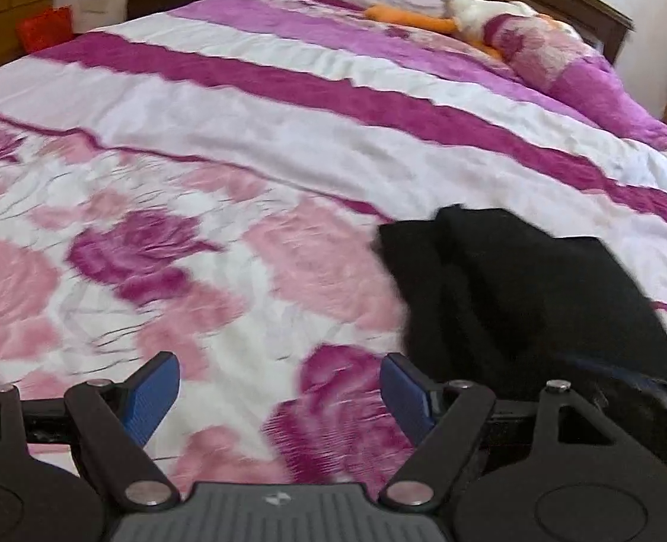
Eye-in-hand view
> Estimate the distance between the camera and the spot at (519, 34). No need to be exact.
110 cm.
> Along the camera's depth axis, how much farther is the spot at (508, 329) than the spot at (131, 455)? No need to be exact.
19 cm.
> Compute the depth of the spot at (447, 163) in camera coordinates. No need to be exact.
47 cm.
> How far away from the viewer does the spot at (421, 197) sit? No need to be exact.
41 cm.
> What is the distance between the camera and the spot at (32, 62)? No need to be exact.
50 cm.
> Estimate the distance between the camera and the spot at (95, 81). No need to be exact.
47 cm.
